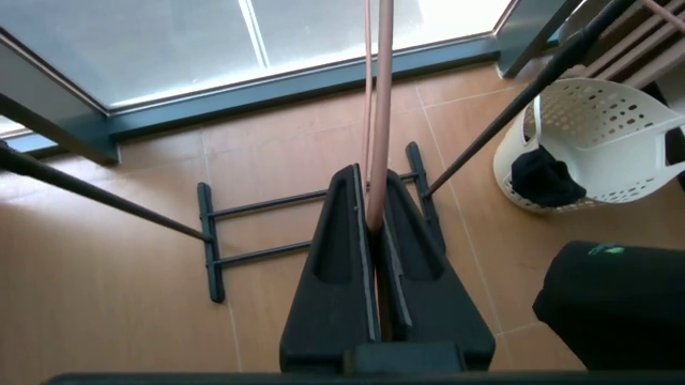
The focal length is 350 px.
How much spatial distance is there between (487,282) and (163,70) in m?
1.245

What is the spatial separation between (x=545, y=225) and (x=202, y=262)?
1.145 m

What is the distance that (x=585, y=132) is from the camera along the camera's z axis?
1.168 metres

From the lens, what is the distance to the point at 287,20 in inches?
41.10

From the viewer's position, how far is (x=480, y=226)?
117.1 cm

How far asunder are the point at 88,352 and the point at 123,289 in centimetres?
19.8

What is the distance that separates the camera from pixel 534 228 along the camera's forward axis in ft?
3.851

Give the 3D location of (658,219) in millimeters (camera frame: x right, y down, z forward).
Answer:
(1108, 90, 1194)

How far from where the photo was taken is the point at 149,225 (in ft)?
3.766

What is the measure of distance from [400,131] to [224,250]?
0.740 m

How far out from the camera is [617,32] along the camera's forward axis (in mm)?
1077

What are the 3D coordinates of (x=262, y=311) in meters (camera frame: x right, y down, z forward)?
(-0.236, 0.366, 1.082)

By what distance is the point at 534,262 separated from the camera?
1.140 meters

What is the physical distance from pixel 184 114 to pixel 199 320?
0.687 metres

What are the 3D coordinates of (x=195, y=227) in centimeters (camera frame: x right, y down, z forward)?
(-47.3, 11.0, 114.9)

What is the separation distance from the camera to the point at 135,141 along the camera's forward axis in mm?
1238

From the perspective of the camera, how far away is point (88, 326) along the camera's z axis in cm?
105.8

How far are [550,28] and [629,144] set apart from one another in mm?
433
